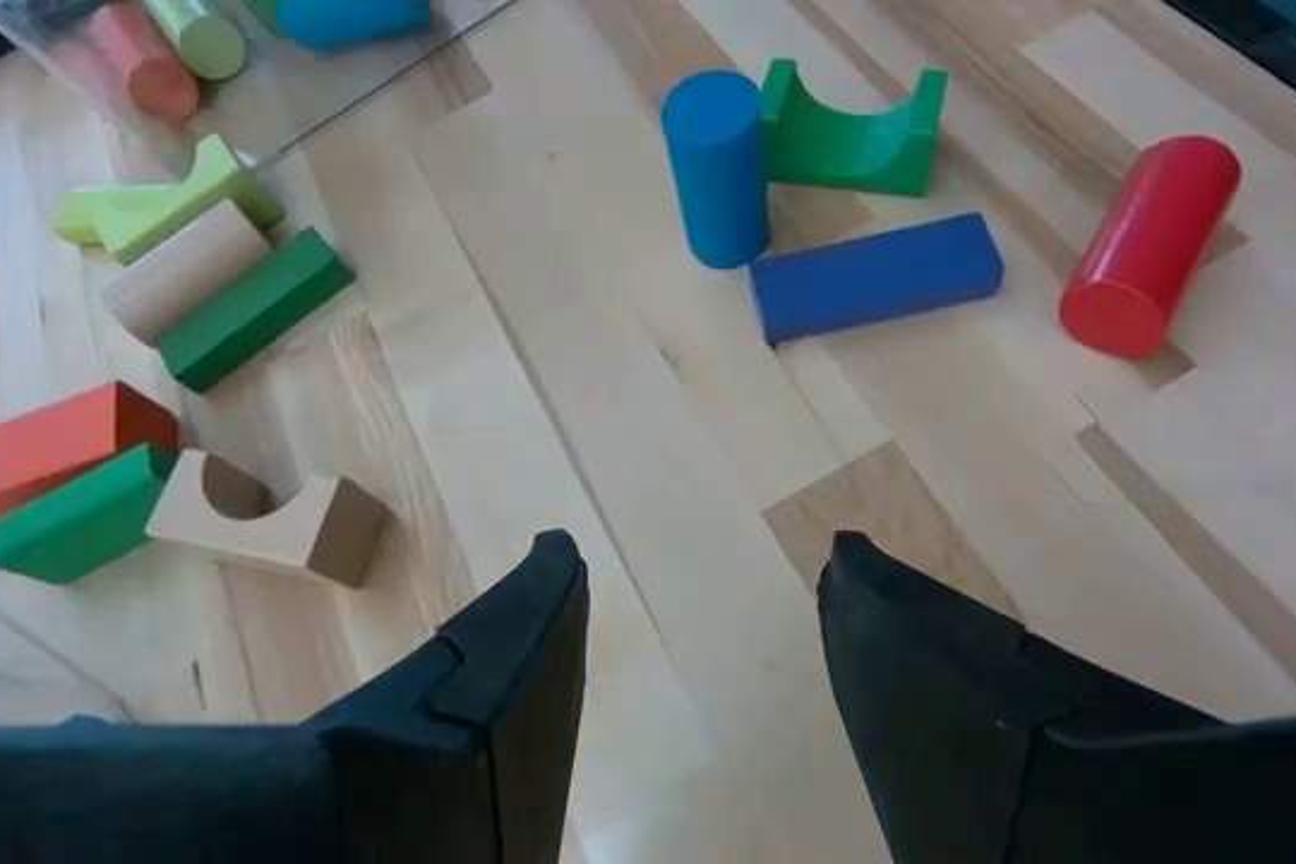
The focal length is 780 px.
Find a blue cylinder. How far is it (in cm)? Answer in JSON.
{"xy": [714, 164], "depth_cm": 22.8}
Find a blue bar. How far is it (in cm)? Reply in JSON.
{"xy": [877, 277], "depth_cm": 24.3}
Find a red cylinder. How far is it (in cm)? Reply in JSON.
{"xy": [1150, 246], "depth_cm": 21.6}
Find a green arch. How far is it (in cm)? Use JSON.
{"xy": [850, 133], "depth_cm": 27.6}
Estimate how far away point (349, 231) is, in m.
0.318
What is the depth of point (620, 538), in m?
0.239
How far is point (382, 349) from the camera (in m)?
0.288
